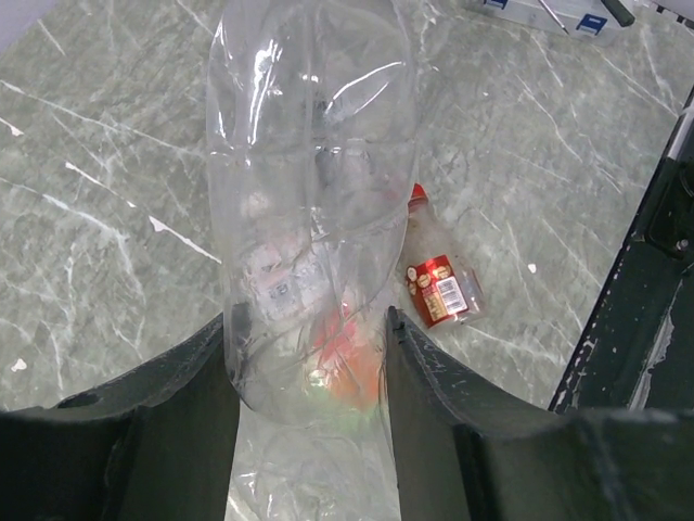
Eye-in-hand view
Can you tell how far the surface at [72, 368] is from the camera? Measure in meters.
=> 0.42 meters.
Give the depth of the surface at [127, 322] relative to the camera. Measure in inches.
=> 17 inches.
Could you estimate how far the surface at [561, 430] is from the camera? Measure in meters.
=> 0.04 meters.
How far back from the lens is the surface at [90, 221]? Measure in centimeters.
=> 47 centimeters.
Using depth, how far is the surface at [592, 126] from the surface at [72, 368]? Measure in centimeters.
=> 61 centimeters.
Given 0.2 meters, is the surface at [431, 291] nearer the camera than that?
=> No.
